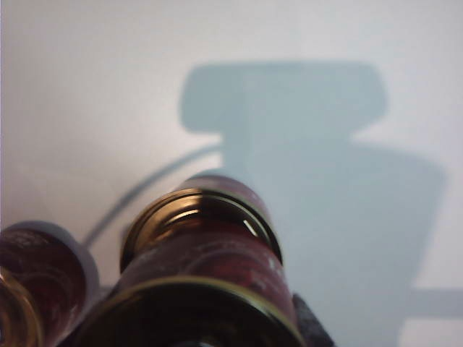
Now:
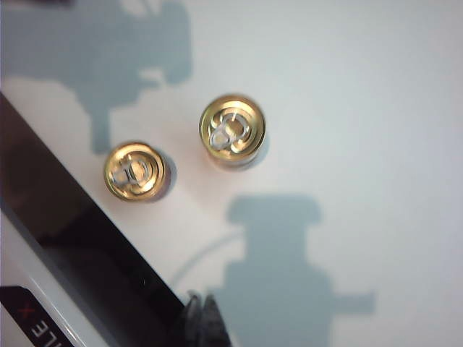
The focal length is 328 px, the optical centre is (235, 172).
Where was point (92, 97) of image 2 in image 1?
out of view
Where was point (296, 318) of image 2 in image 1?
out of view
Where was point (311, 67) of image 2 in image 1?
out of view
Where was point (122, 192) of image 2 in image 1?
out of view
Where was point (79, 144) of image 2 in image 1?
out of view
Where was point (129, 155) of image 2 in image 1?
out of view
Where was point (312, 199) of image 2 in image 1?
out of view
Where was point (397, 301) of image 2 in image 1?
out of view
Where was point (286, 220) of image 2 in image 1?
out of view
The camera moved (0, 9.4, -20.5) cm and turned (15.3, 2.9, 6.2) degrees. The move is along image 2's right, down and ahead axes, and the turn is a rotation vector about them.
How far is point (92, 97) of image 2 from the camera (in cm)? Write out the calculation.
Same point in image 1: out of view, so can't triangulate
Estimated depth ≈ 33.7 cm
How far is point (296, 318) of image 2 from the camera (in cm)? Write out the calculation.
Same point in image 1: out of view, so can't triangulate
Estimated depth ≈ 31.9 cm
